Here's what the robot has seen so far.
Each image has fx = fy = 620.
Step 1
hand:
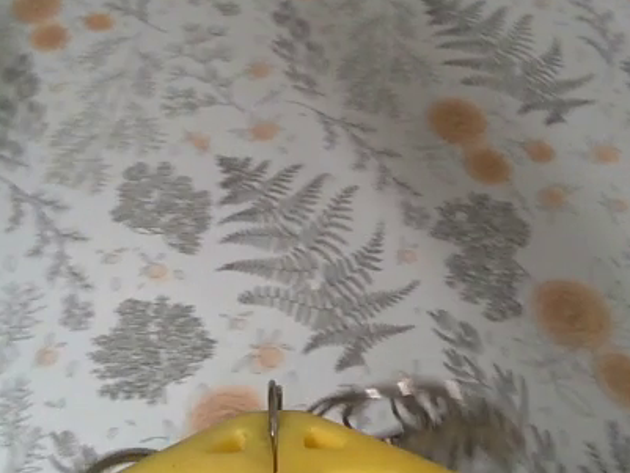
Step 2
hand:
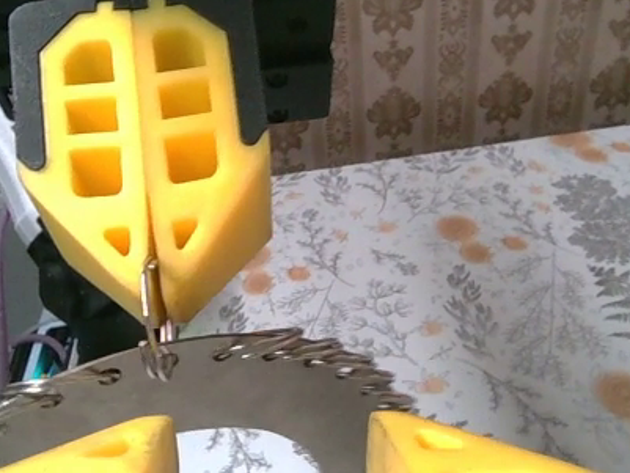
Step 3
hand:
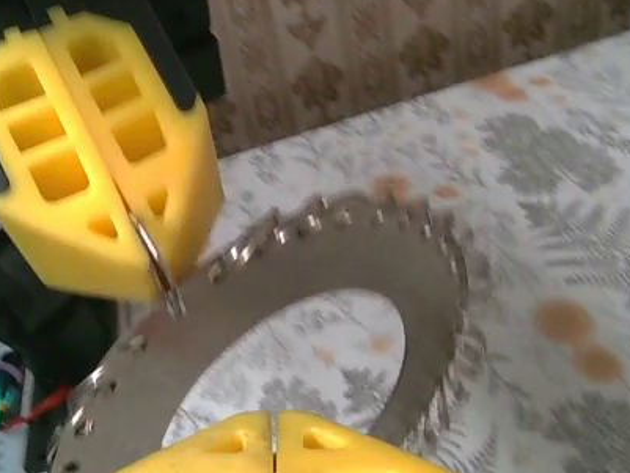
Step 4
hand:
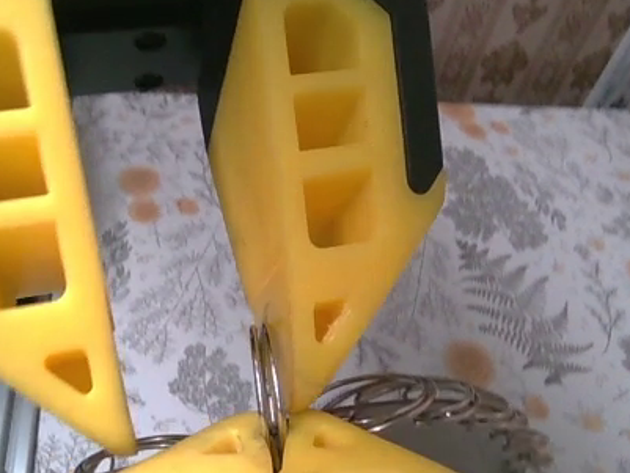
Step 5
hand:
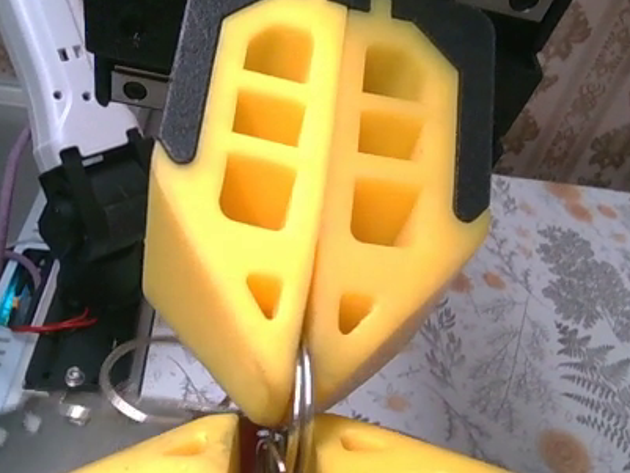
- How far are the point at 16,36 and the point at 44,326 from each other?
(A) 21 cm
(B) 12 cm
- A
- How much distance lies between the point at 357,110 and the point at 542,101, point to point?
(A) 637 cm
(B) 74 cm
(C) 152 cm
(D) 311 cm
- B
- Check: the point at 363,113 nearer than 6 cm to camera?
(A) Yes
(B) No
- B
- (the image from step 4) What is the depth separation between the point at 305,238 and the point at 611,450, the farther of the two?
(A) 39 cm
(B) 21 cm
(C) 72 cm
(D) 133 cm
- A
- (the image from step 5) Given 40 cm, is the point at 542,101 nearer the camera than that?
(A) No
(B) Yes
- A
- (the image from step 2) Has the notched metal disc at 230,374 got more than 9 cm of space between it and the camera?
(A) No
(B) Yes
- B
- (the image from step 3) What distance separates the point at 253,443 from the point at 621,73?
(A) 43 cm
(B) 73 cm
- B
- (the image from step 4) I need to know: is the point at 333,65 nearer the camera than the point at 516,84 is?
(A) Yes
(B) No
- A
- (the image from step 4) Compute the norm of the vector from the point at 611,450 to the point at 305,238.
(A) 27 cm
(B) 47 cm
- B
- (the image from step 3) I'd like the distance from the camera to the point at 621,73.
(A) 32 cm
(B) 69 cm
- B
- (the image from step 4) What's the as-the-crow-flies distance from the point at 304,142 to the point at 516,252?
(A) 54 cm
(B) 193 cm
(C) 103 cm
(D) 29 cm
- A
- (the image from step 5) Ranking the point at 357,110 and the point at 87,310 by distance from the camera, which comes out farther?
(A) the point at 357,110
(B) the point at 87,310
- B
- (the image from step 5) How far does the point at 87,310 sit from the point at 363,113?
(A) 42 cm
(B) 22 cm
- A
